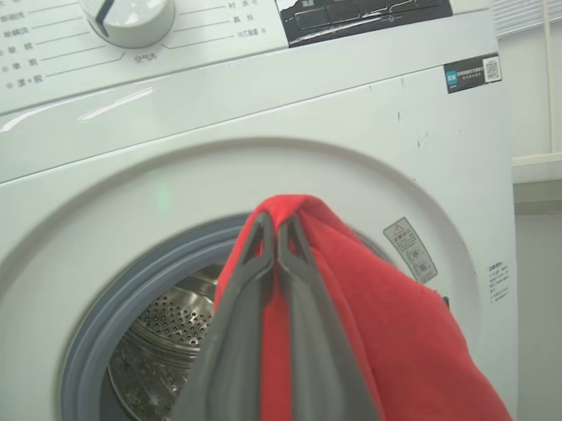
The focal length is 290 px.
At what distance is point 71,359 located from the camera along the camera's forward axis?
23.3 centimetres

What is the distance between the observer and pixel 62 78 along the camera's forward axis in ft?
0.590

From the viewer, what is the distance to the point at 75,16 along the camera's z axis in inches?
6.87

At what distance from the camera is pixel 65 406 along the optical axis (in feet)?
0.779

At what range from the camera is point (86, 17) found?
17.7 cm

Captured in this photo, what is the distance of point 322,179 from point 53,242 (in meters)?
0.212

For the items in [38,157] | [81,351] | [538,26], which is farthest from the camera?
[538,26]

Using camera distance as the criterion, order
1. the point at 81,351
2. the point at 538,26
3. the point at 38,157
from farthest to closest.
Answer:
the point at 538,26
the point at 81,351
the point at 38,157

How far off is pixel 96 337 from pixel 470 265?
0.354m

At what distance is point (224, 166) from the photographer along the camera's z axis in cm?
22.5

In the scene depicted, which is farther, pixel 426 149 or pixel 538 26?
pixel 538 26

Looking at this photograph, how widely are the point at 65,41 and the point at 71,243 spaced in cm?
13.9

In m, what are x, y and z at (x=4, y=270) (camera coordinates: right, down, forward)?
(-0.193, 0.042, 0.196)

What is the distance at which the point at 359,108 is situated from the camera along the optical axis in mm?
230

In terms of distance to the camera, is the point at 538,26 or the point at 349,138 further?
the point at 538,26

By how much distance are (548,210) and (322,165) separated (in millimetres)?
1699

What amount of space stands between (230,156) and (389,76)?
143 millimetres

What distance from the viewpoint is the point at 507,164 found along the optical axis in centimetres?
28.1

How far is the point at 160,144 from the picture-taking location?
200 millimetres

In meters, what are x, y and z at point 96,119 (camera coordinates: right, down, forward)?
(-0.122, -0.060, 0.188)

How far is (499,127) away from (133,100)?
0.316 metres

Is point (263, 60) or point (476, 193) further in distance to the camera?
point (476, 193)

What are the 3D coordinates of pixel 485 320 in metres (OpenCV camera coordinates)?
(0.227, 0.123, 0.321)
